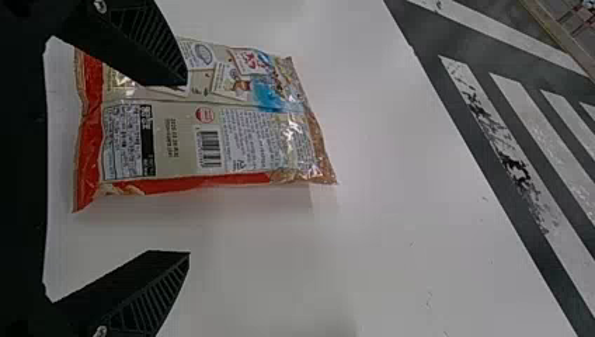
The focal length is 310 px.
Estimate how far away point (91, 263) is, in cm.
20.4
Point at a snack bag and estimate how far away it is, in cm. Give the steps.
Pixel: (223, 129)
Endpoints: (80, 129), (309, 105)
Size in pixels = √((309 − 80)² + (129 − 105)²) = 230 px
Actual size ≈ 20.4 cm
Depth = focal length × actual size ÷ size in pixels = 310 × 20.4 ÷ 230 = 27.5 cm
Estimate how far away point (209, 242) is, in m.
0.245
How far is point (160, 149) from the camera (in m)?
0.230
